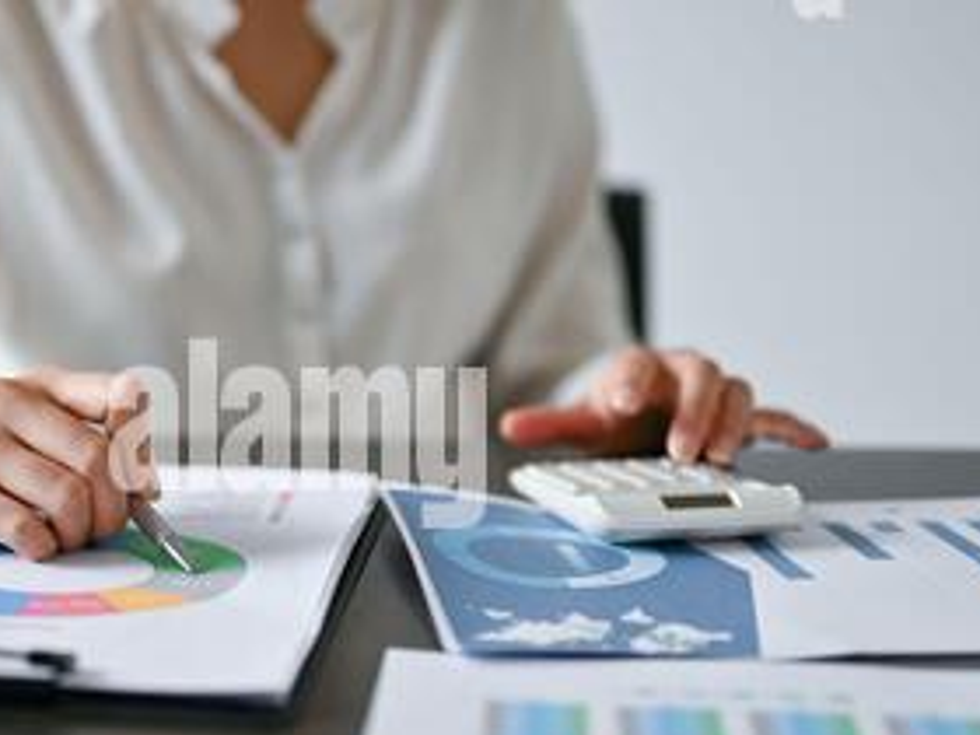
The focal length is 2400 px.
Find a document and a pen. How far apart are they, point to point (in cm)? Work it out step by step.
Document: pixel (33, 603), depth ≈ 78.6 cm
Pen: pixel (148, 509), depth ≈ 86.3 cm
Difference across the image ≈ 4.5 cm
Depth difference = 86.3 − 78.6 = 7.7 cm
Straight-line distance = √(difference across the image² + depth difference²) = √(4.5² + 7.7²) = 8.9 cm
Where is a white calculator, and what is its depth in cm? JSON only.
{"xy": [659, 498], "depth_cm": 89.0}
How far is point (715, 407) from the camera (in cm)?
105.1
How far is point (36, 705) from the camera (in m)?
0.713
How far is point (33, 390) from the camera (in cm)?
88.7
